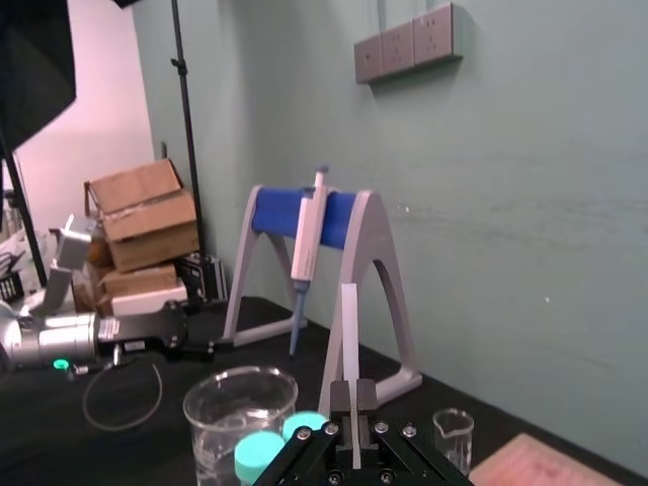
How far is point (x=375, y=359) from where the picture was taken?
about 24.6 in
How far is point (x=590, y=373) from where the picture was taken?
about 25.2 in
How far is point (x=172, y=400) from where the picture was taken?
about 21.1 in
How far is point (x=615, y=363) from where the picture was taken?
about 24.0 in
